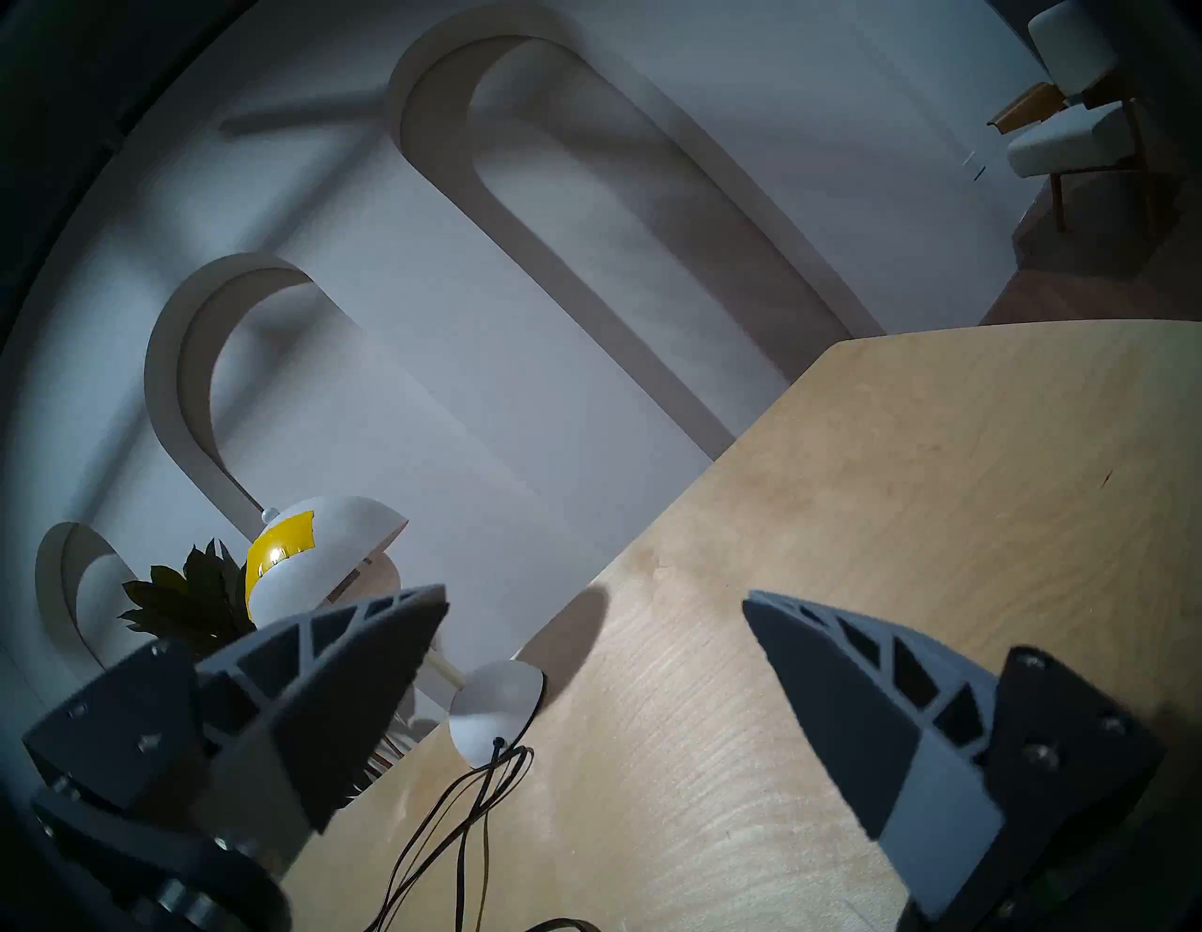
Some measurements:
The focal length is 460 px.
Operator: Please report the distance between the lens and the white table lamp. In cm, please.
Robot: Approximately 36.4 cm.
